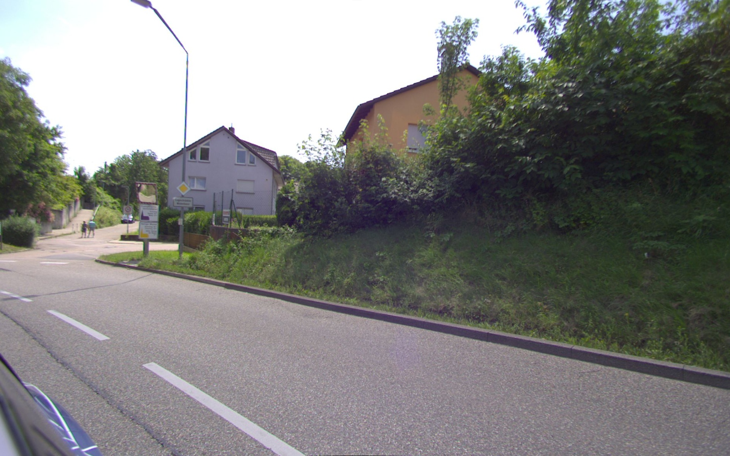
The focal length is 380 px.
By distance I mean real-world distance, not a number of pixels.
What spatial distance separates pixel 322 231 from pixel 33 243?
25994 millimetres

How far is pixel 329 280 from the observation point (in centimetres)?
890

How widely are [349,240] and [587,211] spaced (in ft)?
17.5

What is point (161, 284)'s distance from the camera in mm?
9801

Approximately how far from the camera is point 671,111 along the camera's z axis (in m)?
6.38

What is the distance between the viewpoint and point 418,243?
8.47 m

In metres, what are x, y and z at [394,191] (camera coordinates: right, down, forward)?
(0.84, -0.80, 8.89)

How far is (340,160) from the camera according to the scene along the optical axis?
35.8ft

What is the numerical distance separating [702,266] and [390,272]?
500 cm

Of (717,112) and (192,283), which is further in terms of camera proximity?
(192,283)

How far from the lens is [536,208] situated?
758 cm

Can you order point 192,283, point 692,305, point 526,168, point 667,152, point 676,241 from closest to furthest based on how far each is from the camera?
1. point 692,305
2. point 676,241
3. point 667,152
4. point 526,168
5. point 192,283

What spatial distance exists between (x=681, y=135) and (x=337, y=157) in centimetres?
748

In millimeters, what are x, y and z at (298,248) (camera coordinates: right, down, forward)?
(-1708, 593, 10640)

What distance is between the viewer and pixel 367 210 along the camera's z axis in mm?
10607

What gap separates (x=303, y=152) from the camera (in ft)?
35.7

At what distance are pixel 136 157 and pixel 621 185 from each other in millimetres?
89122

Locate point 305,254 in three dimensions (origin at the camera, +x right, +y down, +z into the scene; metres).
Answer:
(-1.46, 0.73, 10.30)

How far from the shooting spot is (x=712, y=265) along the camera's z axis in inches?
203

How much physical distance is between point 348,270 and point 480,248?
9.88 feet

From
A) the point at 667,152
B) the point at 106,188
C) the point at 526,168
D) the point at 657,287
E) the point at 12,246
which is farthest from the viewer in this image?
the point at 106,188

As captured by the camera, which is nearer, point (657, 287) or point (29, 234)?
point (657, 287)

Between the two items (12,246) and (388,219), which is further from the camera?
(12,246)
